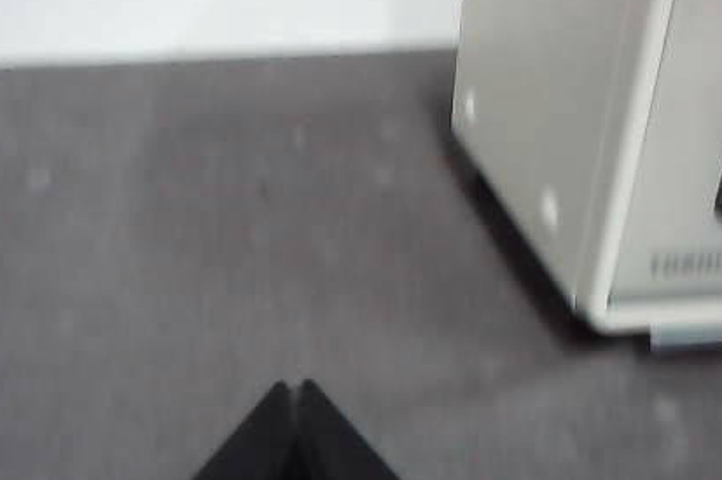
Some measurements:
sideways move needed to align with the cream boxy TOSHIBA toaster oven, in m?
0.117 metres to the right or so.
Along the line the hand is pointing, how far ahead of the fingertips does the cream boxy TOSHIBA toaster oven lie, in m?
0.159 metres along the approach axis.
